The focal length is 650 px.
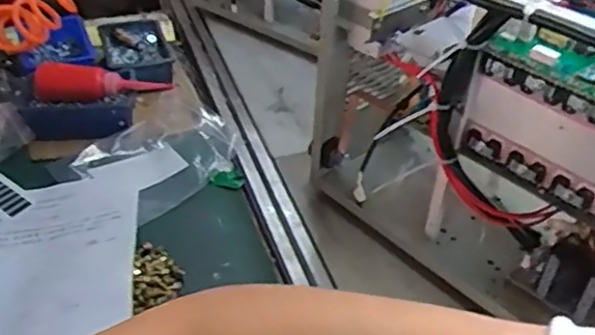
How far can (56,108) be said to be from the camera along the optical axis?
84.2 cm

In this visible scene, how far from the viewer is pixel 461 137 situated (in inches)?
24.96

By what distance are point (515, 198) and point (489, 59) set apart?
29.1 cm

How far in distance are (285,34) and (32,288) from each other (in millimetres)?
677

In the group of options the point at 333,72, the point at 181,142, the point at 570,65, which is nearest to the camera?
the point at 570,65

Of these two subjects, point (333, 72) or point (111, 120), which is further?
point (111, 120)

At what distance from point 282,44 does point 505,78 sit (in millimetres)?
603

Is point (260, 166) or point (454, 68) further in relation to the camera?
point (260, 166)

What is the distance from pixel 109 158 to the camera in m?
0.826

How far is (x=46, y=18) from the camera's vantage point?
972 mm

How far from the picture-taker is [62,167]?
0.807 m

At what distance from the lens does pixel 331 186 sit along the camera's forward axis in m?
0.800

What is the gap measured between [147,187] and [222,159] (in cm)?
9.6

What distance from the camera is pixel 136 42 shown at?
3.248 ft

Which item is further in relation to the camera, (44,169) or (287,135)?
(287,135)

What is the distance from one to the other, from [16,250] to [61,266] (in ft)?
0.275

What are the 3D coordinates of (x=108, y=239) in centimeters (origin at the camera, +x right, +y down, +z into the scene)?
(-20.1, 7.6, 68.7)

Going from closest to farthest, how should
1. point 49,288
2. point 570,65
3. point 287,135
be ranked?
point 570,65 < point 49,288 < point 287,135

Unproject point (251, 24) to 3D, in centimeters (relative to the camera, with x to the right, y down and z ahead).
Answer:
(-8.3, -25.9, 117.3)

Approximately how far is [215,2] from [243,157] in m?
0.571

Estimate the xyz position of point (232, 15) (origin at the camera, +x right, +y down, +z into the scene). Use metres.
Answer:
(-0.120, -0.282, 1.201)

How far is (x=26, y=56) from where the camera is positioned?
1.009m

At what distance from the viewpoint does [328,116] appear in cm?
76.6
